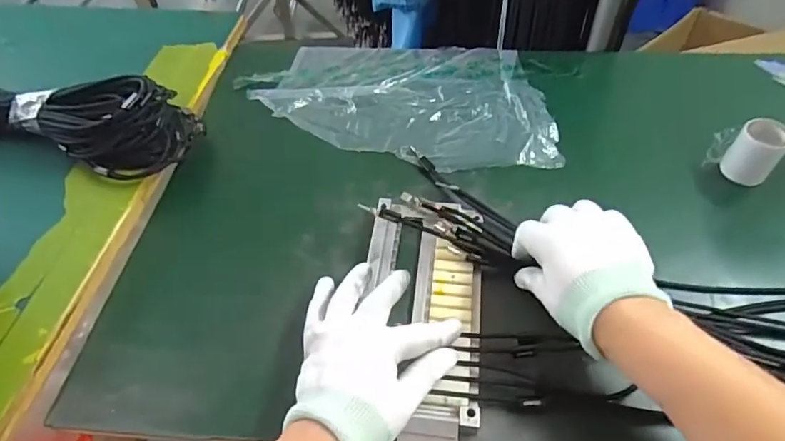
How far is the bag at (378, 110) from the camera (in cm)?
58.6
